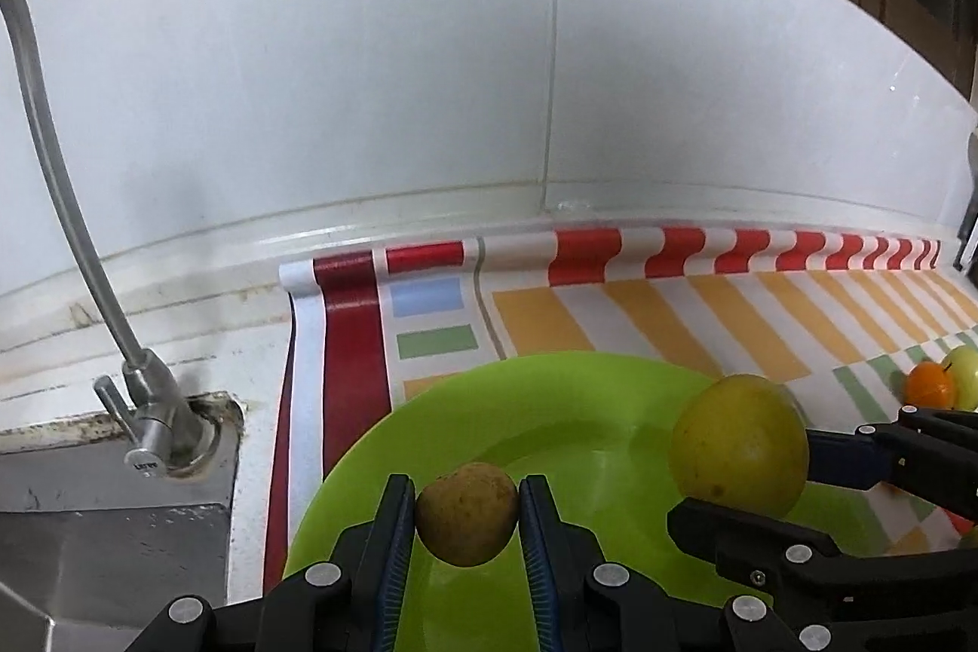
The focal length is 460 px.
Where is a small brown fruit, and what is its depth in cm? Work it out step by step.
Location: (469, 509)
Edge pixels: (467, 464), (467, 566)
Apparent size = 566 - 464 = 102 px
Actual size ≈ 2.6 cm
Depth = focal length * actual size / apparent size = 460 * 2.6 / 102 = 11.7 cm
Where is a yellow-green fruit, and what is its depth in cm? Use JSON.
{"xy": [741, 451], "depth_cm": 11.1}
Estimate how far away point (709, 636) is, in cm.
6.2
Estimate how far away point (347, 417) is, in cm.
20.7
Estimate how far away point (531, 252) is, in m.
0.255
